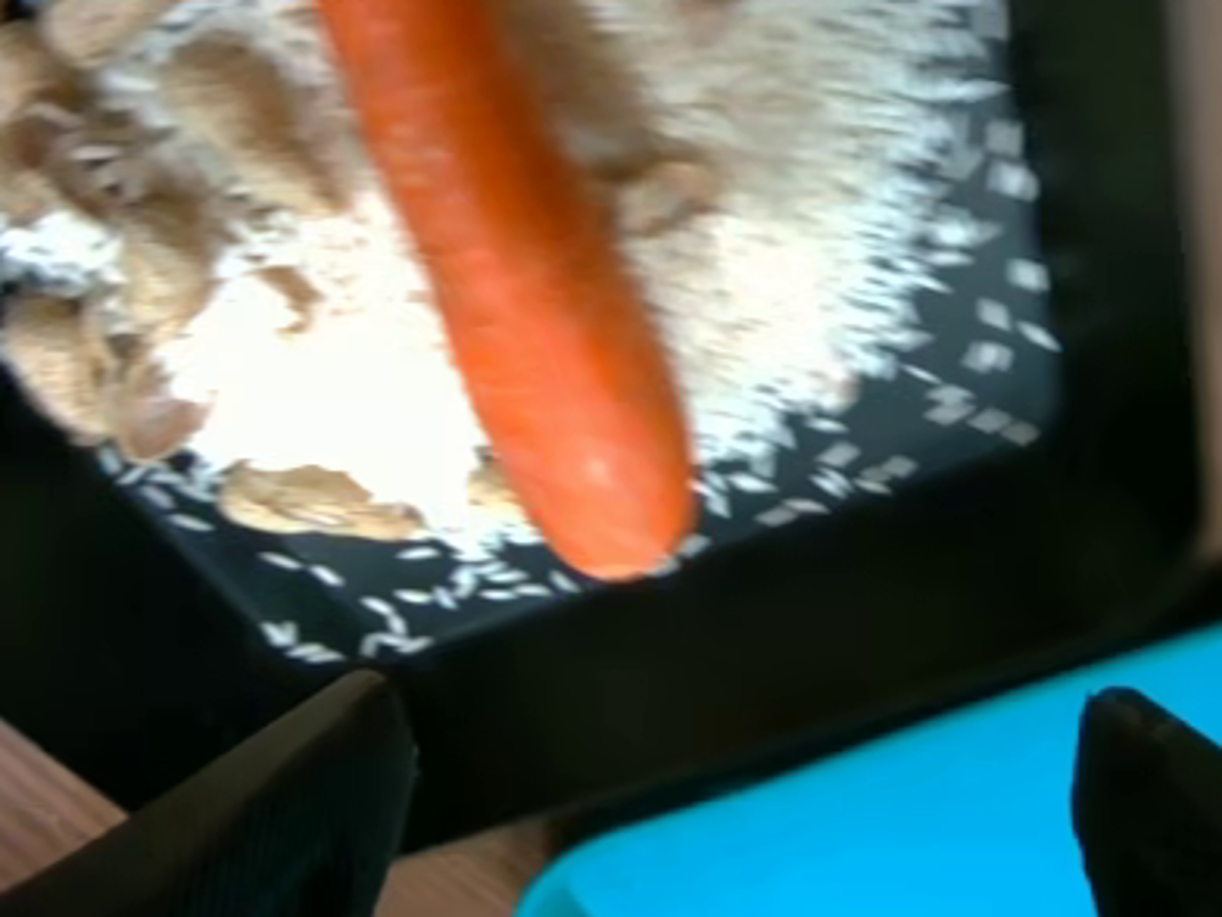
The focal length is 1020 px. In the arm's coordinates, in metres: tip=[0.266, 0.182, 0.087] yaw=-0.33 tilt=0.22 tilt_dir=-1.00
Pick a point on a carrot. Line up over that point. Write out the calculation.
Carrot: pixel (559, 350)
Where the gripper would land: (668, 370)
Gap right in the image ≈ -0.015 m
Gap up in the image ≈ 0.007 m
Image right, in the arm's axes = (cos(yaw), sin(yaw)) = (cos(-0.33), sin(-0.33)) = (0.946, -0.324)
Image up, in the arm's axes = (-sin(yaw), cos(yaw)) = (0.324, 0.946)
Move = gap right × image right + gap up × image up = -0.015 × (0.946, -0.324) + 0.007 × (0.324, 0.946) = (-0.012, 0.011) m
Goal = tip + move = (0.266, 0.182) + (-0.012, 0.011) = (0.254, 0.193) m
Distance to move = √((-0.012)² + 0.011²) = 0.016 m
Lined up before moving (within 0.02 m)? 0.016 < 0.02, so yes
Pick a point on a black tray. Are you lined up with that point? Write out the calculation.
Black tray: pixel (674, 681)
Where the gripper would land: (668, 370)
Gap right in the image ≈ -0.001 m
Gap up in the image ≈ -0.077 m
Image right, in the arm's axes = (cos(yaw), sin(yaw)) = (cos(-0.33), sin(-0.33)) = (0.946, -0.324)
Image up, in the arm's axes = (-sin(yaw), cos(yaw)) = (0.324, 0.946)
Move = gap right × image right + gap up × image up = -0.001 × (0.946, -0.324) + (-0.077) × (0.324, 0.946) = (-0.026, -0.073) m
Goal = tip + move = (0.266, 0.182) + (-0.026, -0.073) = (0.240, 0.109) m
Distance to move = √((-0.026)² + (-0.073)²) = 0.077 m
Lined up (within 0.02 m)? 0.077 ≥ 0.02, so no
